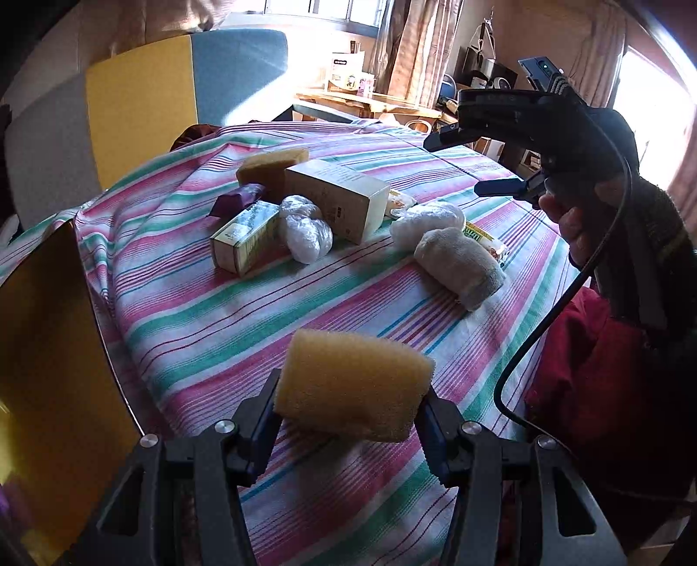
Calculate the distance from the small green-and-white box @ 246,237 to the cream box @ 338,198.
91 millimeters.
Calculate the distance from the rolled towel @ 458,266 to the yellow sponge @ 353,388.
150 millimeters.
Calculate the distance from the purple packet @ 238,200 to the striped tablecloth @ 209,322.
123 millimeters.
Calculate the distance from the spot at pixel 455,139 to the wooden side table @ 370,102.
888 millimeters.
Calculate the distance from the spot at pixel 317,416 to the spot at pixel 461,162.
627 millimeters.
